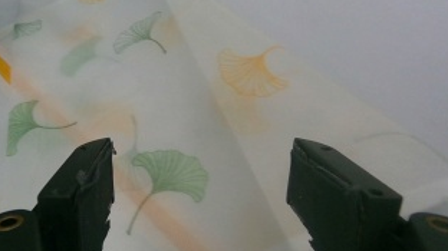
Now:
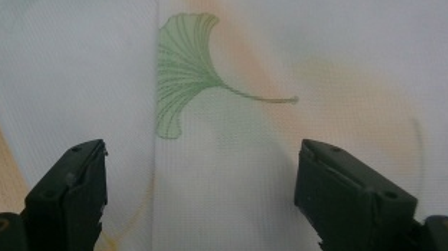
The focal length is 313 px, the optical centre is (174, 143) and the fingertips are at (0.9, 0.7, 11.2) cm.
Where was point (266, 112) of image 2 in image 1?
[61, 132]
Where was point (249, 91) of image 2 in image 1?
[52, 125]
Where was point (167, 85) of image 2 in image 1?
[11, 134]
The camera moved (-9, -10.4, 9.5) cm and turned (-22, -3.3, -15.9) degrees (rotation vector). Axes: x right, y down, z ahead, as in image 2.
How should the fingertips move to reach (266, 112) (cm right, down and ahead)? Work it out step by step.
In image 1: (61, 132)
Lens distortion: small
Corrected for the turn = (61, 132) rotated by (22, 3.3, 15.9) degrees = (95, -26)
Parallax in x = 95 − 266 = -171 px
Pixels from centre = 95 − 174 = -79 px
Depth = (focal length × move right − pixels from centre × move ahead) / parallax = (313 × (-9) − (-79) × 9.5) / (-171) = (-2817 − (-750.5)) / (-171) = -2066.5 / (-171) = 12.1 cm
Right of the camera = (x − centre x) × depth / focal length = (266 − 174) × 12.1 / 313 = 3.6 cm
Down from the camera = (y − centre y) × depth / focal length = (112 − 143) × 12.1 / 313 = -1.2 cm
Offset = (right, down, depth) − fingertips = (3.6, -1.2, 12.1) − (0.9, 0.7, 11.2) = (2.7, -1.9, 0.9) cm
Between the fingers? maybe
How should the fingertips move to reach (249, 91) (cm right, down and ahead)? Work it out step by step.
In image 1: (52, 125)
Lens distortion: small
Corrected for the turn = (52, 125) rotated by (22, 3.3, 15.9) degrees = (87, -37)
Parallax in x = 87 − 249 = -162 px
Pixels from centre = 87 − 174 = -87 px
Depth = (focal length × move right − pixels from centre × move ahead) / parallax = (313 × (-9) − (-87) × 9.5) / (-162) = (-2817 − (-826.5)) / (-162) = -1990.5 / (-162) = 12.3 cm
Right of the camera = (x − centre x) × depth / focal length = (249 − 174) × 12.3 / 313 = 2.9 cm
Down from the camera = (y − centre y) × depth / focal length = (91 − 143) × 12.3 / 313 = -2.0 cm
Offset = (right, down, depth) − fingertips = (2.9, -2.0, 12.3) − (0.9, 0.7, 11.2) = (2.0, -2.7, 1.1) cm
Between the fingers? no
